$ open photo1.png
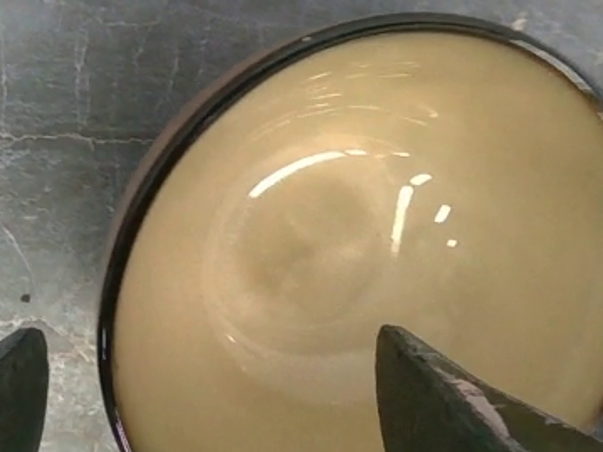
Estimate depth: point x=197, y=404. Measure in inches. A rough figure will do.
about 7 inches

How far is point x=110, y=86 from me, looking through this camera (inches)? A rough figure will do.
about 7 inches

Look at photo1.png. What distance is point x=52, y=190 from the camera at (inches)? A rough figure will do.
about 7 inches

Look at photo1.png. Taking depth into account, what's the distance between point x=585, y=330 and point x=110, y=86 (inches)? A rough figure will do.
about 5 inches

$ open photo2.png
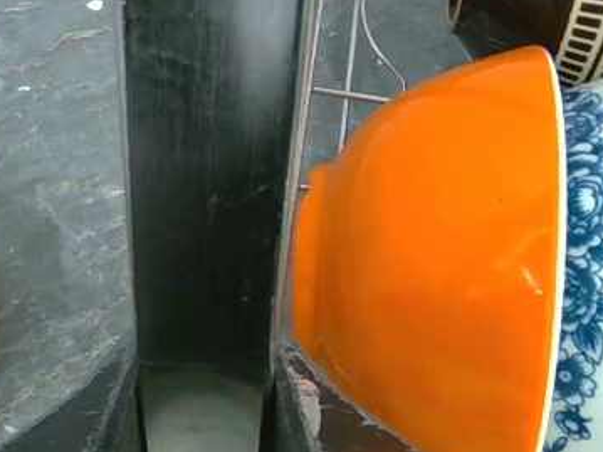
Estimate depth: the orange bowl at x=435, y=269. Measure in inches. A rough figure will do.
about 6 inches

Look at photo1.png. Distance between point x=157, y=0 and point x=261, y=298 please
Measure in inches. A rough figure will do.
about 3 inches

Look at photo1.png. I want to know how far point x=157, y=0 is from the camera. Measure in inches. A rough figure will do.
about 7 inches

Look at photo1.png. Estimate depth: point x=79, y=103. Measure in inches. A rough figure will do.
about 7 inches

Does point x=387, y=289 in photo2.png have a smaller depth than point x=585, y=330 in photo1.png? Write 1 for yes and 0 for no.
1

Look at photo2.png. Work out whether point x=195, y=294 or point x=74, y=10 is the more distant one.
point x=74, y=10

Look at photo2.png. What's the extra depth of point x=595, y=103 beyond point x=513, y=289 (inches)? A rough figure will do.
about 1 inch

